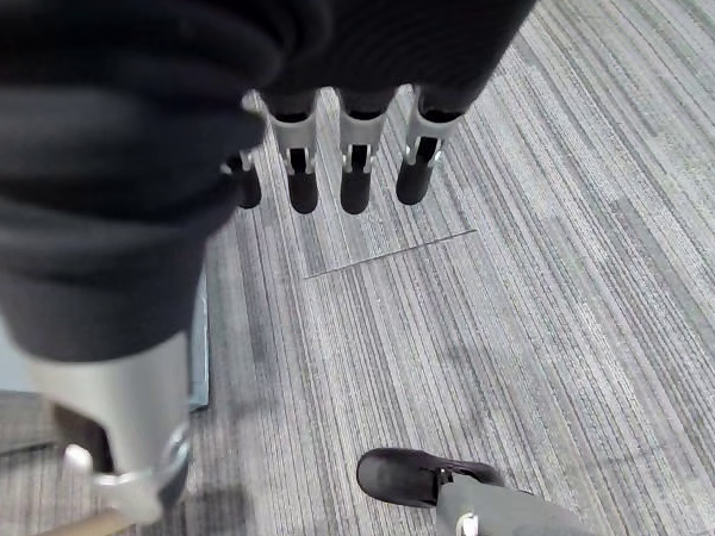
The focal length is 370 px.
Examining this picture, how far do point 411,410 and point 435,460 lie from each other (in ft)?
0.230

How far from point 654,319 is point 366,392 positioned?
412 millimetres

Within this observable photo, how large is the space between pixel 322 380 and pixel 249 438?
13.3 cm

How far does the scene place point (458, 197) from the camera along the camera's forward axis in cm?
63.1

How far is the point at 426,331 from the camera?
55.0 cm

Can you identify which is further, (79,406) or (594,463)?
(594,463)

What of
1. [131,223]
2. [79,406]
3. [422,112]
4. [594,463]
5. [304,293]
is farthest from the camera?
[304,293]

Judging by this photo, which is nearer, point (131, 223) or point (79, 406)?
point (131, 223)

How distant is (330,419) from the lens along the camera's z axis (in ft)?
1.714

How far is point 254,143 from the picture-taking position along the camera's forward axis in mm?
70

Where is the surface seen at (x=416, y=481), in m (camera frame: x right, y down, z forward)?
(0.072, 0.263, 0.447)

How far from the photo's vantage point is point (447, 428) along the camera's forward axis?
0.497 meters

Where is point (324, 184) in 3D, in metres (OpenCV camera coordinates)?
(-0.060, -0.153, 0.689)

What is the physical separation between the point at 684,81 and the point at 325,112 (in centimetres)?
63.4

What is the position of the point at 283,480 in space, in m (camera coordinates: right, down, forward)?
(-0.103, 0.294, 0.500)

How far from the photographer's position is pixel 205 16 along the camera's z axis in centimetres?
5.2

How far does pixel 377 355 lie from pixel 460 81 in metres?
0.492

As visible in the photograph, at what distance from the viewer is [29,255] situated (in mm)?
61

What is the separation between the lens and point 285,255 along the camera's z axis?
642mm

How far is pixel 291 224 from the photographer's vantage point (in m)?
0.665

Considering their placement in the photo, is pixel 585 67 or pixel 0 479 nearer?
pixel 0 479

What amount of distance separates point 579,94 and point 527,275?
366 millimetres

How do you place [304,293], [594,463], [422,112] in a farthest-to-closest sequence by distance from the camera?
1. [304,293]
2. [594,463]
3. [422,112]
